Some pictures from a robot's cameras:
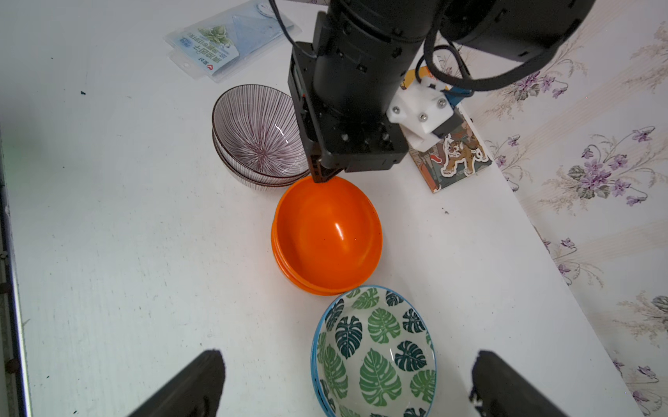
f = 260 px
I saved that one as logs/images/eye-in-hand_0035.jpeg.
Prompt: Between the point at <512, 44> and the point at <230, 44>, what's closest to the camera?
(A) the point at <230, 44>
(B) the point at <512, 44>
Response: (B)

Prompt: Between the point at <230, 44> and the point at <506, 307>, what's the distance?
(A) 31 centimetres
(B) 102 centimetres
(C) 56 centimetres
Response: (C)

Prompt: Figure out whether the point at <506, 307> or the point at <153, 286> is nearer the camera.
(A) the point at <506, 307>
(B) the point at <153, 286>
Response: (B)

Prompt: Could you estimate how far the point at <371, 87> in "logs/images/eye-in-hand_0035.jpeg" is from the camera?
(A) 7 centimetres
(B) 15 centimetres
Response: (B)

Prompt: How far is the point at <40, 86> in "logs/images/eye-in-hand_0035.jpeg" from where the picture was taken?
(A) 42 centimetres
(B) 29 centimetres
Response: (B)

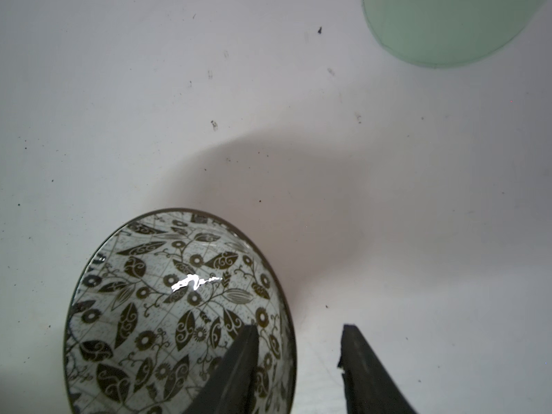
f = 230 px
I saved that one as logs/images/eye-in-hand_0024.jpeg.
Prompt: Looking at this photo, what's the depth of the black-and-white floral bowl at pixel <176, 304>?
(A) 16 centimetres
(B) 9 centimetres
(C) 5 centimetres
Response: (A)

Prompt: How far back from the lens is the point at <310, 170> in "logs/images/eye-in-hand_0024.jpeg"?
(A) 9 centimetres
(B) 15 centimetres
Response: (B)

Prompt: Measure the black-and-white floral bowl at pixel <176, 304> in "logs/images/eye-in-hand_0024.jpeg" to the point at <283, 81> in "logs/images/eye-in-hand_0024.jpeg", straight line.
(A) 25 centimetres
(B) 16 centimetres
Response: (B)

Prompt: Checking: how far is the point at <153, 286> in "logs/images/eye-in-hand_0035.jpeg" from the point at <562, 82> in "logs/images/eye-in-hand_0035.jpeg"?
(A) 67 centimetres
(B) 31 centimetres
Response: (A)

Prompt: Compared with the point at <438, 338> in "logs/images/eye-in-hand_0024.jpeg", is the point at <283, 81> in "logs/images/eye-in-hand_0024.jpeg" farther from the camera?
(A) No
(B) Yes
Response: (B)

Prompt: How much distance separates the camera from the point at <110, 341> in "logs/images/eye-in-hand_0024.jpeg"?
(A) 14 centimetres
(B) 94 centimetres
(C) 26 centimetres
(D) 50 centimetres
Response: (A)

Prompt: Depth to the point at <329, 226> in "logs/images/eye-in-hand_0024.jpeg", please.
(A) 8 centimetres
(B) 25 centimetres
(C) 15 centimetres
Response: (C)

